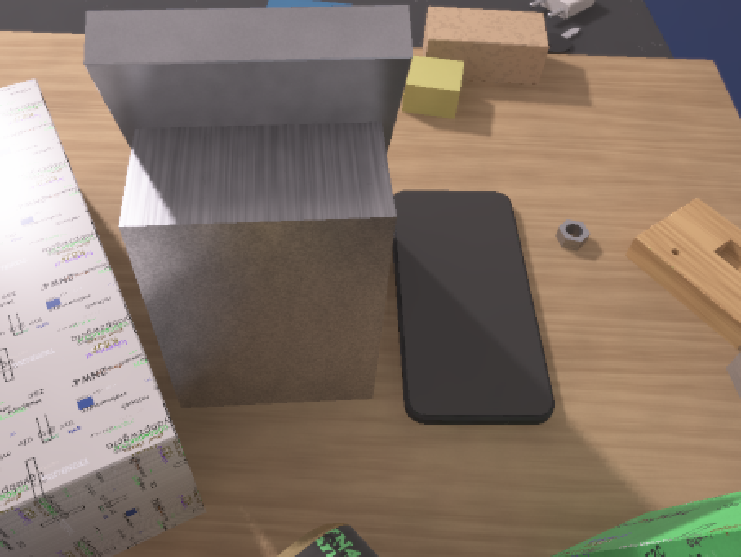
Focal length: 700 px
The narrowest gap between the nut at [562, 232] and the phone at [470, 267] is 2.4 centimetres.
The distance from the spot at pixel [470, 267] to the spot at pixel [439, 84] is 14.7 centimetres.
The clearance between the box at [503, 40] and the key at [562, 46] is 0.9 centimetres.
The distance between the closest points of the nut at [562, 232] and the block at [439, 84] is 11.5 centimetres.
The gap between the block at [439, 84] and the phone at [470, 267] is 7.6 centimetres.
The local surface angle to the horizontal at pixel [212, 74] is 68°.
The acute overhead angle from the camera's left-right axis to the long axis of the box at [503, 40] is 3°.
